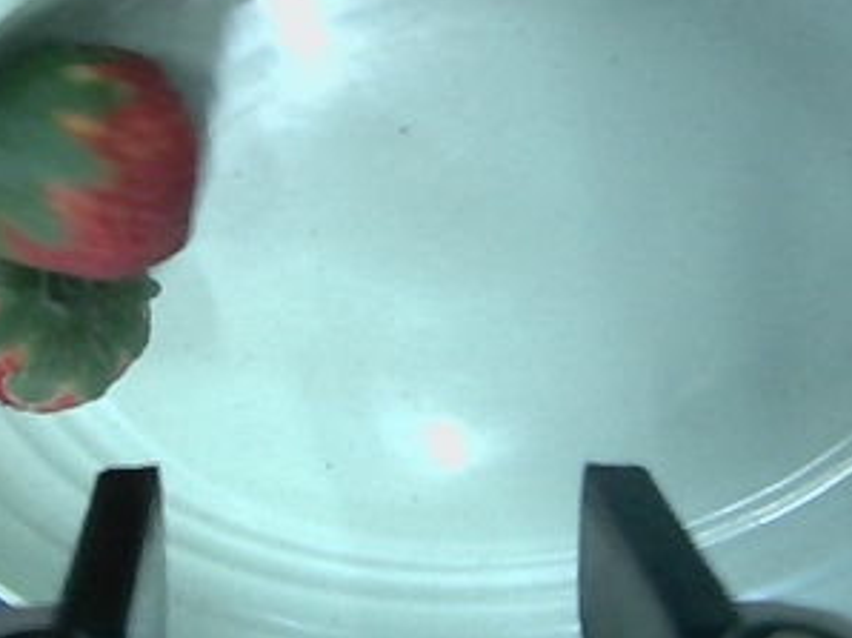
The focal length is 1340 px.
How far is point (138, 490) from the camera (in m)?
0.142
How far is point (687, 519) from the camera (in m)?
0.245
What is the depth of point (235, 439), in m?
0.237
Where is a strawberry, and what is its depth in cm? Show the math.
Location: (81, 141)
Edge pixels: (63, 272), (94, 48)
Size in the image = sqrt((94 - 63)^2 + (272 - 48)^2) = 226 px
Real size ≈ 3.1 cm
Distance from the camera = focal length * real size / size in the image = 1340 * 3.1 / 226 = 18.4 cm
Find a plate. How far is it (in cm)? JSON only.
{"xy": [693, 141], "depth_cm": 18.6}
